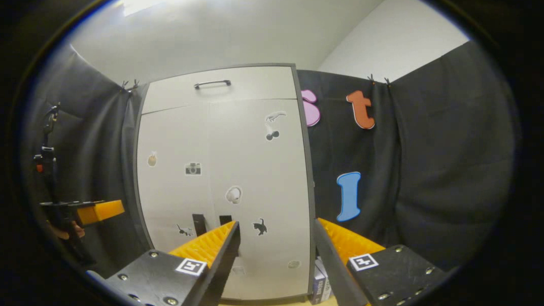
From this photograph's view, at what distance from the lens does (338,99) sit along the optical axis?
2.906ft

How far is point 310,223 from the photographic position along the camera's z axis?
1.371 feet

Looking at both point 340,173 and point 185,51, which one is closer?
point 340,173

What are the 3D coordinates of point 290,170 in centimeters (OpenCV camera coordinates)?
(4.9, 5.5, 43.8)

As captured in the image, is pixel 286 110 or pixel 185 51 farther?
pixel 185 51

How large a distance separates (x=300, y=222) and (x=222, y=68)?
62.3 centimetres

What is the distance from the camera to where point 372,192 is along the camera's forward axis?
0.838 m

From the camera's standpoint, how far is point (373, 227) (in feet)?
2.706

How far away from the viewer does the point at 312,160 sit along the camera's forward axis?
829 millimetres

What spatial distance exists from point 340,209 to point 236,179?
0.706m

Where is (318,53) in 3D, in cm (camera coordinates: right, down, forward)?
(69.8, -168.6, 195.5)

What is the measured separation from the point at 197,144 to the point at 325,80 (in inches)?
34.99

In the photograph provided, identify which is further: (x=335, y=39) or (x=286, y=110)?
(x=335, y=39)

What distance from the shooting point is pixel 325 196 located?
0.830 metres

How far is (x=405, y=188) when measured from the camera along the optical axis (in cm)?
77.2

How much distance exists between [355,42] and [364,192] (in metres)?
1.936

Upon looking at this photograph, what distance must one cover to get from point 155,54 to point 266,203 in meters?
2.334

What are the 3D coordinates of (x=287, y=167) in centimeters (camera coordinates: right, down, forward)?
(4.3, 4.5, 43.9)

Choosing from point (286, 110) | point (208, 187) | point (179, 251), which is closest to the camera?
point (179, 251)

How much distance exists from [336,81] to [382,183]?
0.792m

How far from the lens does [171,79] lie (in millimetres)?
460

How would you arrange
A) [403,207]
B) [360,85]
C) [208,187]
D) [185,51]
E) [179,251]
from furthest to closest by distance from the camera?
1. [185,51]
2. [360,85]
3. [403,207]
4. [208,187]
5. [179,251]

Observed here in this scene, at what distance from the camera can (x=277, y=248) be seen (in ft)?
1.300
